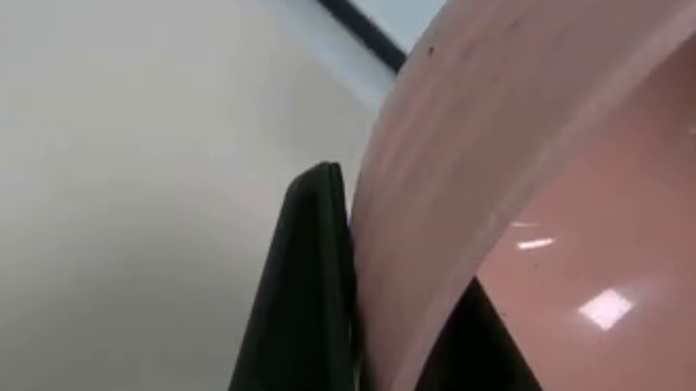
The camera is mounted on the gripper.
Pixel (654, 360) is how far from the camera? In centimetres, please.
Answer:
17.6
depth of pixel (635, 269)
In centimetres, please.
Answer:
17.7
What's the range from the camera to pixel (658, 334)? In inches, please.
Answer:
7.0
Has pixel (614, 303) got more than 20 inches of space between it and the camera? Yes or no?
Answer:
No.
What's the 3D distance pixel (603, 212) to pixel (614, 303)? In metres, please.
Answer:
0.024
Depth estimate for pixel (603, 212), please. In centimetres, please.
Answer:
17.4
